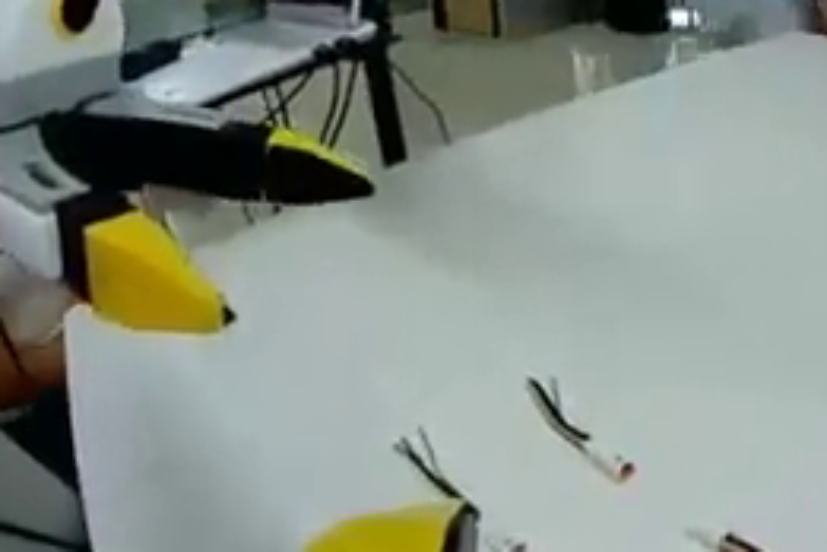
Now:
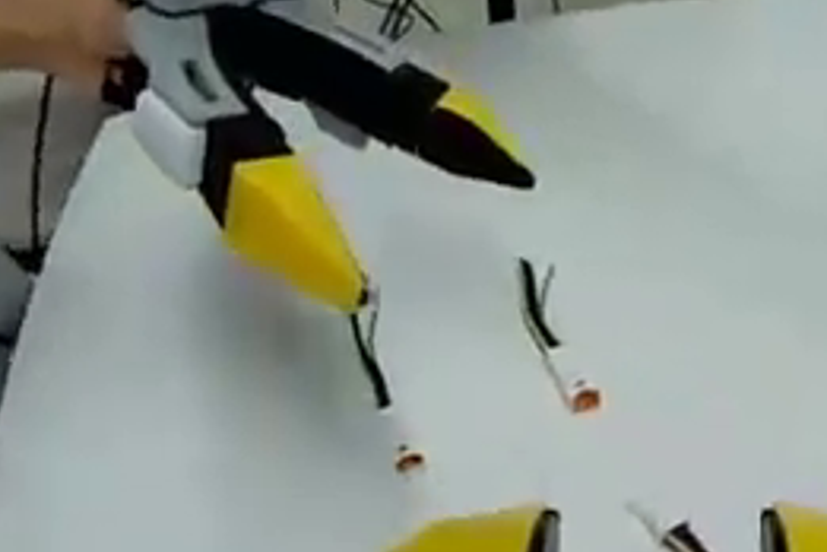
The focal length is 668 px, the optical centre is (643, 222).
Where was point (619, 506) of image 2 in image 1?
[681, 534]
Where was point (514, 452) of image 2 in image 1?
[589, 521]
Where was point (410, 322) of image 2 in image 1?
[461, 448]
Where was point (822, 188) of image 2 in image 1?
[736, 261]
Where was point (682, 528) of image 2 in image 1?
[731, 537]
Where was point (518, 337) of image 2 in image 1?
[550, 438]
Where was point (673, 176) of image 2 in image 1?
[615, 278]
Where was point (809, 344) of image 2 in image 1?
[768, 388]
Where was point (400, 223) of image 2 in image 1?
[409, 367]
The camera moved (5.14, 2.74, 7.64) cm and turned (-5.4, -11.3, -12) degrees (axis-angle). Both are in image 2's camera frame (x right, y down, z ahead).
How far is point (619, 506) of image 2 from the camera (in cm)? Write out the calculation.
In image 1: (681, 534)
Lens distortion: too large to triangulate
Depth by eye ≈ 20.0 cm
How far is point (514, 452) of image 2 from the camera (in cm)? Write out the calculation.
In image 1: (589, 521)
Lens distortion: too large to triangulate
Depth by eye ≈ 21.7 cm
